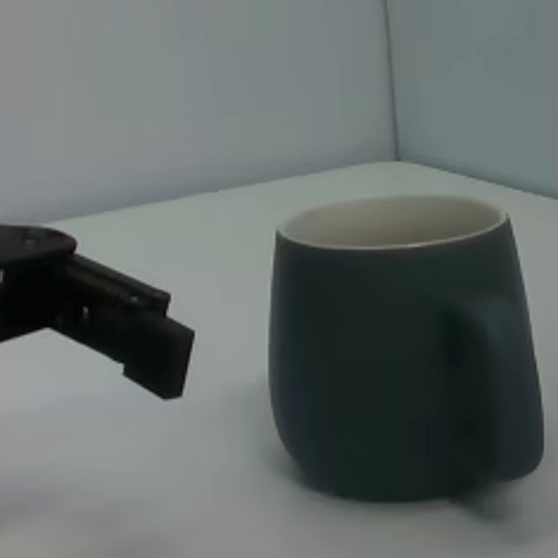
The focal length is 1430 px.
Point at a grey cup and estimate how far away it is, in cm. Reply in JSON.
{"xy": [400, 345], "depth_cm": 46.7}
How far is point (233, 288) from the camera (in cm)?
74.8
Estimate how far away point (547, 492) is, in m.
0.48
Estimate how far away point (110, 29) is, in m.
0.94
